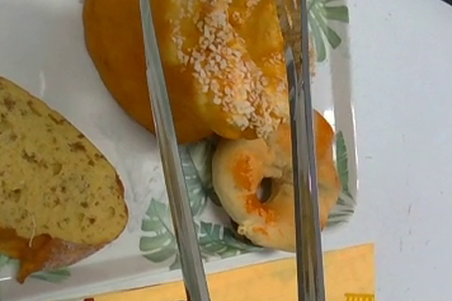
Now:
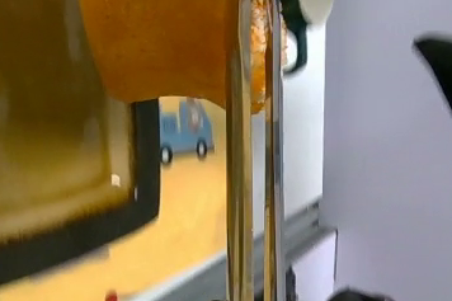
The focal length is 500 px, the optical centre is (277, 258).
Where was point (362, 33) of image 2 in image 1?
out of view
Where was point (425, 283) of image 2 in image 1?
out of view
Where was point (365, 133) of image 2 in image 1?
out of view
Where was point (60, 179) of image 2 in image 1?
out of view
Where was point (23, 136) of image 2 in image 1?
out of view
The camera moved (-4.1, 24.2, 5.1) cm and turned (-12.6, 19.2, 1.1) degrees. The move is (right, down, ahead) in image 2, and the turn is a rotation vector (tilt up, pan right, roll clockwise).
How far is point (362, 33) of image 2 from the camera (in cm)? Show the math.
Match in image 1: out of view, so can't triangulate
Depth by eye: about 75.4 cm
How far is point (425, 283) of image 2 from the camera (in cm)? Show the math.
Match in image 1: out of view, so can't triangulate
Depth by eye: about 84.2 cm
